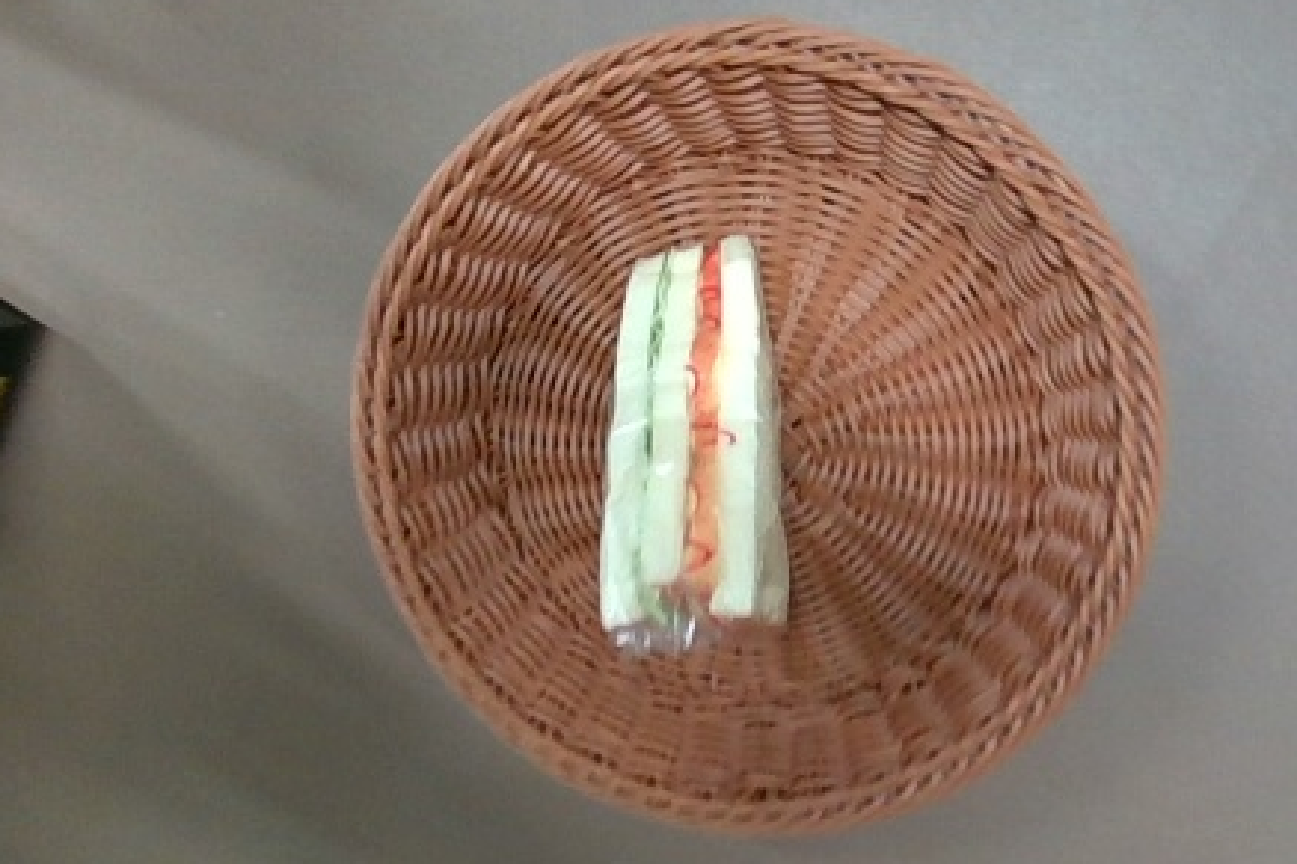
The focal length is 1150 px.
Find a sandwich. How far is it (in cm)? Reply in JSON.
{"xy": [693, 449], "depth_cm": 37.3}
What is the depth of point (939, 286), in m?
0.429
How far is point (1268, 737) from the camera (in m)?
0.477
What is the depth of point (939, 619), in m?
0.462
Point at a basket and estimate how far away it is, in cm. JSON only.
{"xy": [1016, 509], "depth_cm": 45.0}
